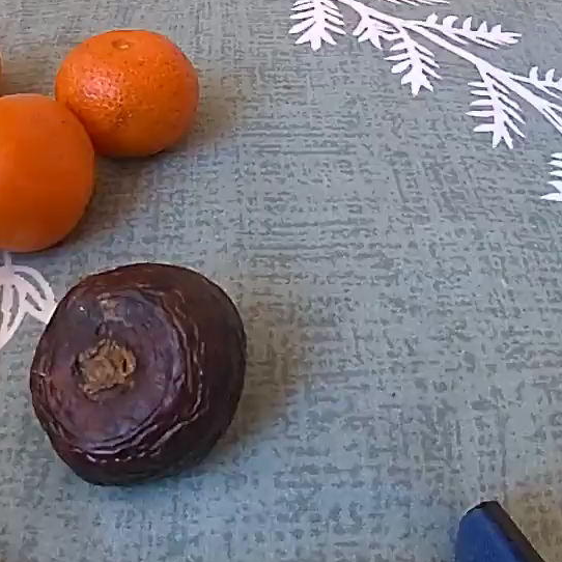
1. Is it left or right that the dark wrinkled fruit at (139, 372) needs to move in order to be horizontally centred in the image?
Right
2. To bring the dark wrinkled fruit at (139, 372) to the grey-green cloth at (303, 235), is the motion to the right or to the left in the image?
Right
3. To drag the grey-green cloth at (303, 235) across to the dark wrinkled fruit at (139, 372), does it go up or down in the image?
Down
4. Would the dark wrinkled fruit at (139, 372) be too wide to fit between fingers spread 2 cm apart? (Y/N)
Y
